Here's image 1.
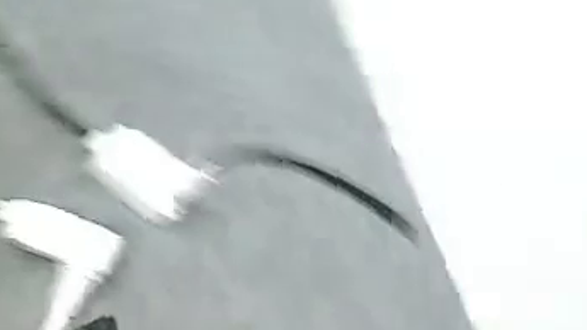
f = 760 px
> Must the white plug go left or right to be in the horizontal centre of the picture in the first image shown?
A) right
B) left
A)
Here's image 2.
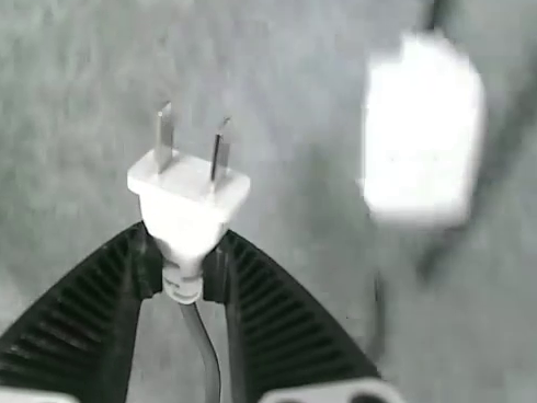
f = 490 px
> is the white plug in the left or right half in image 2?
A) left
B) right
B)
